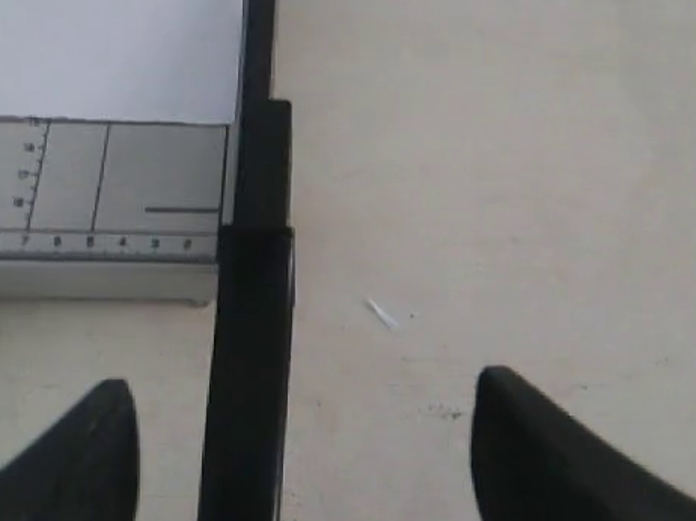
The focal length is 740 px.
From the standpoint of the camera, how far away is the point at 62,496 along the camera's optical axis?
8.6cm

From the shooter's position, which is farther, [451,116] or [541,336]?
[451,116]

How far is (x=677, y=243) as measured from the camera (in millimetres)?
266

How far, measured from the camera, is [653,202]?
0.272 metres

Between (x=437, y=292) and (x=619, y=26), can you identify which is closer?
(x=437, y=292)

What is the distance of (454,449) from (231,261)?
100 mm

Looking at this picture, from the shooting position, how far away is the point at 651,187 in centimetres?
27.5

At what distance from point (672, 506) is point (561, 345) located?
0.176m

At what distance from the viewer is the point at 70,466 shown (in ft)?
0.292

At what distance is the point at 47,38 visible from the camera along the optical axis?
0.254 meters

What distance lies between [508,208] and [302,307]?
8.3 cm

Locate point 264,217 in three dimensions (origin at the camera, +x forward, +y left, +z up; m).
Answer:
(0.194, 0.022, 0.011)

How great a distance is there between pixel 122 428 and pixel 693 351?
0.205 m

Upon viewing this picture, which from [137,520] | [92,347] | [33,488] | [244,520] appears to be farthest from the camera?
[92,347]

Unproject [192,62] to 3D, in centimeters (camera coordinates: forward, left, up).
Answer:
(25.0, 5.4, 6.8)

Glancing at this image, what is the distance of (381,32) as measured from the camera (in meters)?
0.300

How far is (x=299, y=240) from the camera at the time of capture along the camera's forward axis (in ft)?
0.870

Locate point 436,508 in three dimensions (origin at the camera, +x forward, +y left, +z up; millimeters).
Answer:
(233, -26, -75)

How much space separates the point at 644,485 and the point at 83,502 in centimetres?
6.6

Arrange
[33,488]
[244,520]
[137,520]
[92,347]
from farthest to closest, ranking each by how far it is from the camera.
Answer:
[92,347], [137,520], [244,520], [33,488]

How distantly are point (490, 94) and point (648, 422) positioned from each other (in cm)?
13.0

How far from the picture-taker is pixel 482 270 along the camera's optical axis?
0.859 ft

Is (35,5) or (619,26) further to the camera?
(619,26)
